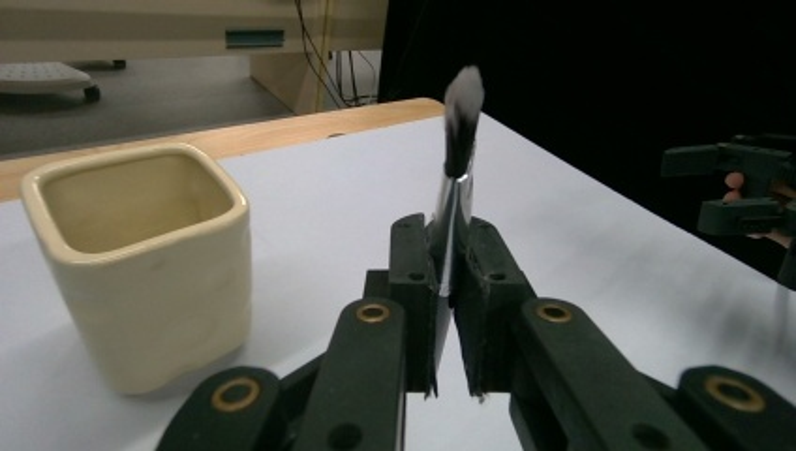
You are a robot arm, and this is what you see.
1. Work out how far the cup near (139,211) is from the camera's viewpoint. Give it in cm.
Approx. 23.2 cm.
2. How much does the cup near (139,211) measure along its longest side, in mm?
Approx. 126 mm.
